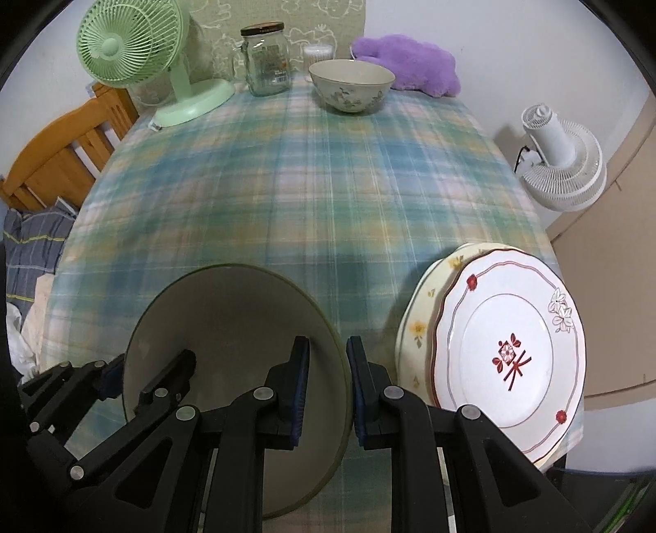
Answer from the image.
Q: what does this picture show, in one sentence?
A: it shows black gripper arms in front of a plaid-covered table with dishes on it and some household items at the back.
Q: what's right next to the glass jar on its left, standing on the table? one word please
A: fan
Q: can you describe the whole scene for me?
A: a table with a plaid cloth in blue, green and yellow has a big grayish round dish on the left and a couple of white plates with floral designs on the right. at the far end there's a green fan, a glass jar, a flowered bowl and a fluffy purple thing. black gripper parts reach in from the bottom, and there's a wooden headboard on the left and a white fan on the right.
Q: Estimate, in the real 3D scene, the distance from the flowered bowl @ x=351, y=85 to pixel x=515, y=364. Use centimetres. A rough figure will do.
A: approx 35 cm
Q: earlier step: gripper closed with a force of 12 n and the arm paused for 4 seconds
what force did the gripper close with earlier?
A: it closed with a force of 12 n.
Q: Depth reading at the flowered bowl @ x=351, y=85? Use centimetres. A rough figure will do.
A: It's 25 cm away.
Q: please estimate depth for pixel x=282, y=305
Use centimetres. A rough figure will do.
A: Somewhere near 12 cm.
